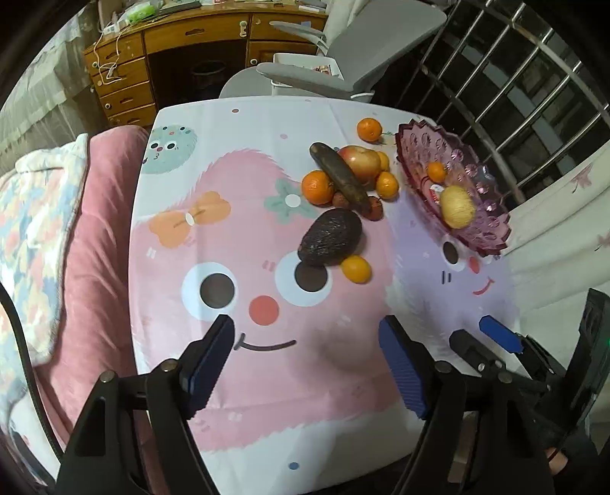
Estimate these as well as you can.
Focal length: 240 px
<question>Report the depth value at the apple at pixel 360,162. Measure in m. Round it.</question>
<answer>about 0.29 metres</answer>
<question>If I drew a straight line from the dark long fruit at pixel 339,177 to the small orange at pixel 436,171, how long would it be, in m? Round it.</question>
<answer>about 0.23 metres</answer>
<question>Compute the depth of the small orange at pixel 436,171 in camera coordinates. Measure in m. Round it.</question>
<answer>about 0.36 metres</answer>
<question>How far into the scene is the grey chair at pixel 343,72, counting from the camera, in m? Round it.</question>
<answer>about 0.61 metres</answer>
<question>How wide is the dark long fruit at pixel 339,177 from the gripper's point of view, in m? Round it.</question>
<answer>about 0.03 metres</answer>
